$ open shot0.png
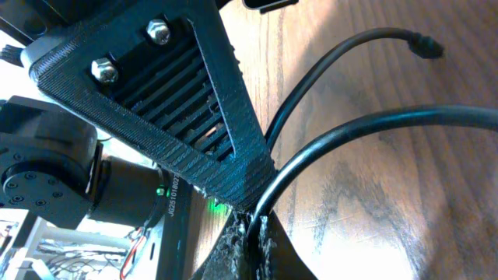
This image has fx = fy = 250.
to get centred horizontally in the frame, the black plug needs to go left.
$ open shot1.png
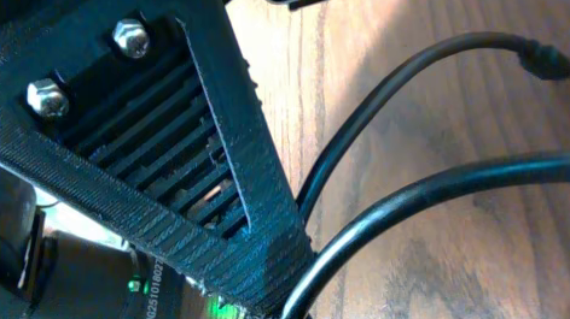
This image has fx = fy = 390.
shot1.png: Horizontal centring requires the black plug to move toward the left.
